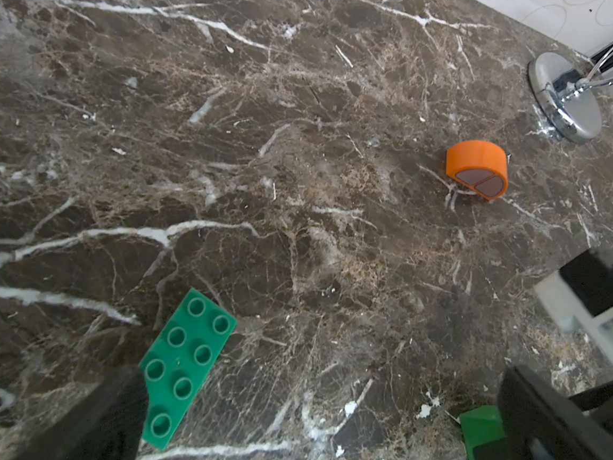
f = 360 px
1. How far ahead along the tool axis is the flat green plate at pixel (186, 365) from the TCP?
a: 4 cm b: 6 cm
b
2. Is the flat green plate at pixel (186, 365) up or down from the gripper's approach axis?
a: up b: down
b
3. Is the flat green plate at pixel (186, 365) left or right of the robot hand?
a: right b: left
b
